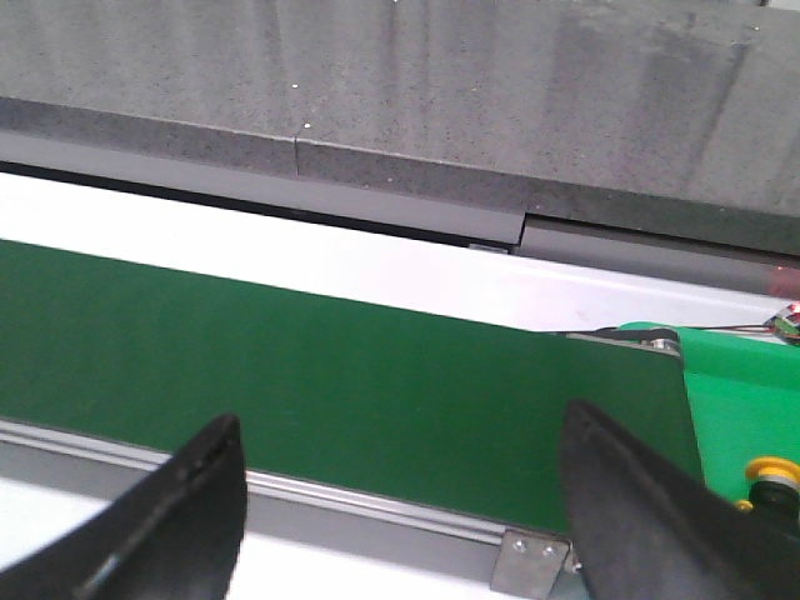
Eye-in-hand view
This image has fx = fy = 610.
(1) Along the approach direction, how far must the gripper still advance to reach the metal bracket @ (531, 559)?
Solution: 16.5 centimeters more.
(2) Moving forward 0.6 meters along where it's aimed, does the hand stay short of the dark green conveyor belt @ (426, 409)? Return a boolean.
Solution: false
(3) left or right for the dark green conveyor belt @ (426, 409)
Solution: I'd say right.
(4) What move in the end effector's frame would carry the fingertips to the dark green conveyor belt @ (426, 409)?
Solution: It's 1.4 centimeters right, 13.4 centimeters down and 23.1 centimeters forward.
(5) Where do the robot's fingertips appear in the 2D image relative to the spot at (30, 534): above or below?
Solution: The robot's fingertips appear above the spot at (30, 534) in the 2D image.
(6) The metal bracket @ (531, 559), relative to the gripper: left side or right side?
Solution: Right for the metal bracket @ (531, 559).
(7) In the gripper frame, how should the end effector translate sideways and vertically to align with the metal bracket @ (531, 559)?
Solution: The sideways and vertical offset from the gripper's axis to the metal bracket @ (531, 559) is 6.9 centimeters right and 18.6 centimeters down.
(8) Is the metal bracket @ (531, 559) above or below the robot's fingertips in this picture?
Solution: The metal bracket @ (531, 559) appears below the robot's fingertips in the picture.
